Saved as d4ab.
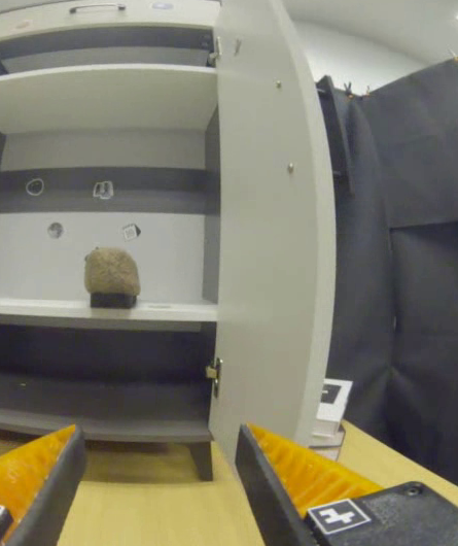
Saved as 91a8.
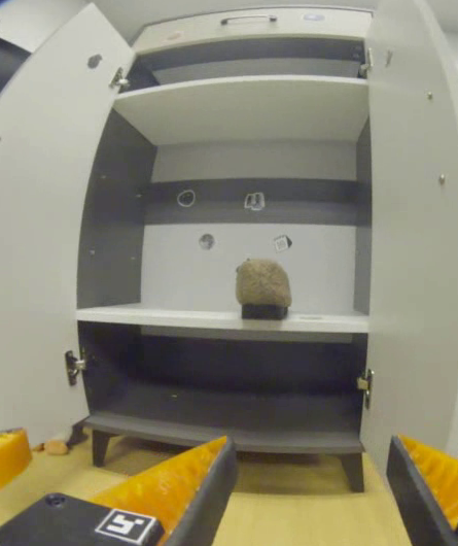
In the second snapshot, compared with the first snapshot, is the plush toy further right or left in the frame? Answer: Right
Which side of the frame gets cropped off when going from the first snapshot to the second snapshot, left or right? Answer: Right
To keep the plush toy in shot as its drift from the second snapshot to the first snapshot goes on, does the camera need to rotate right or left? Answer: Left
